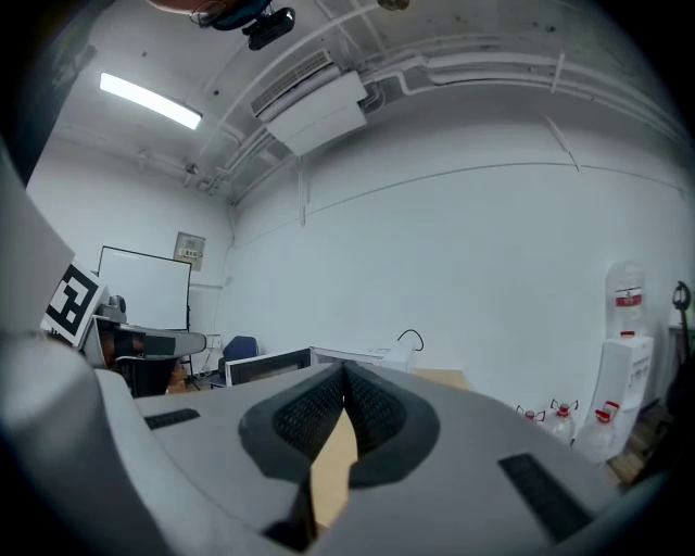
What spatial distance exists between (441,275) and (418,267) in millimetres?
151

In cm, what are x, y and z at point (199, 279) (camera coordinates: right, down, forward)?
(-218.1, 1.5, 191.6)

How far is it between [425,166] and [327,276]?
117.9 centimetres

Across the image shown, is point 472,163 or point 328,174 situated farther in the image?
point 328,174

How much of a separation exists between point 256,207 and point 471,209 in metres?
2.556

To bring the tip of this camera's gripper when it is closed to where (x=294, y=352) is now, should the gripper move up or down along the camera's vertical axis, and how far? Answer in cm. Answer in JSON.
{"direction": "down", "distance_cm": 23.6}

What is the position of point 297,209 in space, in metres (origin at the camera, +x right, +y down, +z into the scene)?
(-0.554, -0.757, 1.658)

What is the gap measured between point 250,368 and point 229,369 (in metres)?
0.069

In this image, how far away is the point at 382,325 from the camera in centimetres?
107.0

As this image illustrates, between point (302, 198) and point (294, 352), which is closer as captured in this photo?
point (294, 352)

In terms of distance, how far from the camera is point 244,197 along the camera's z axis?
2295 millimetres

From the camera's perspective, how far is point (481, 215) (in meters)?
0.841

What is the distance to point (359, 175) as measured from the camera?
1329 mm

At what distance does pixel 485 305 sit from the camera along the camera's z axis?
78.4 cm

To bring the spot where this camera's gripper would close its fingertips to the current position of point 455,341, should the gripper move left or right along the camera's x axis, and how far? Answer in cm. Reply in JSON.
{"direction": "right", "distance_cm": 64.9}

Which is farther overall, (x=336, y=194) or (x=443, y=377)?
(x=336, y=194)

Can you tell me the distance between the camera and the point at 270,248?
5.833ft

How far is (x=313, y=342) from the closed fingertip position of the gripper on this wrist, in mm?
1344

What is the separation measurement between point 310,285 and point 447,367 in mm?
1209

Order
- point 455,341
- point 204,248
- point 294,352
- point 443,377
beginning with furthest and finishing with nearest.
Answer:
1. point 204,248
2. point 455,341
3. point 443,377
4. point 294,352

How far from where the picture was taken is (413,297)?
100.2 cm

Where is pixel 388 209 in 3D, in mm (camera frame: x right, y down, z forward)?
(304, -526, 1162)

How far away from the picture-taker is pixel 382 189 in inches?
47.42

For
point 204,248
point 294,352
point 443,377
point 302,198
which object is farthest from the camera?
point 204,248

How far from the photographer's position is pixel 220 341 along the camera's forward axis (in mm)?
2059

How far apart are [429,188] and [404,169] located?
0.281 m

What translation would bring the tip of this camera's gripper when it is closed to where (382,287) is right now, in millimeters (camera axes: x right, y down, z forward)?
(246, 6, 1001)
